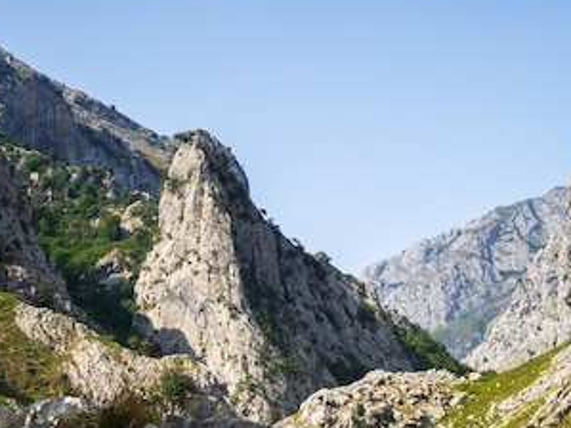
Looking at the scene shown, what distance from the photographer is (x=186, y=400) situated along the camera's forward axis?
28.5 metres

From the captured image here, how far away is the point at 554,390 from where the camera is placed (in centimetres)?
7142

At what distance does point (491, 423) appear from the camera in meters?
79.0

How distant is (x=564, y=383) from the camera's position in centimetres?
7129

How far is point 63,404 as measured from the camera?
2366cm

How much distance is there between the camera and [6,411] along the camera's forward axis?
22685mm

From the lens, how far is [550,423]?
6330 centimetres
